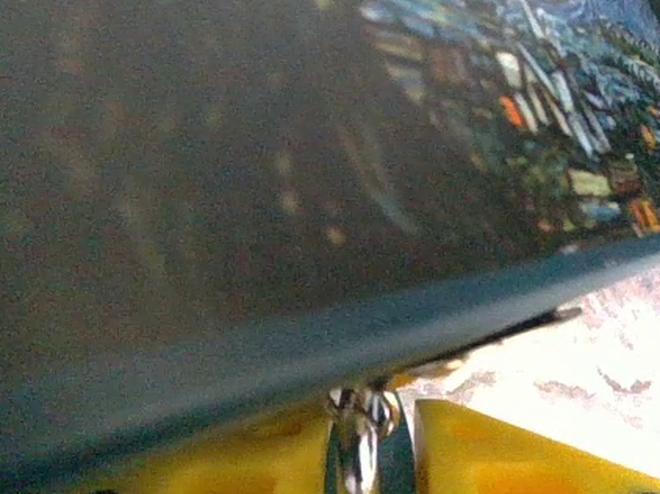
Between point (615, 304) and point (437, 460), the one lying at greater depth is point (615, 304).
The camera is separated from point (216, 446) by 0.08 metres.
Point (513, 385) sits 0.16 metres from the camera.
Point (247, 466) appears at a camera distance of 0.07 metres.
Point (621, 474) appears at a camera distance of 0.07 metres.
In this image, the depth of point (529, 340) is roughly 0.18 metres.
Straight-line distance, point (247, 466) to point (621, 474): 0.04 metres.
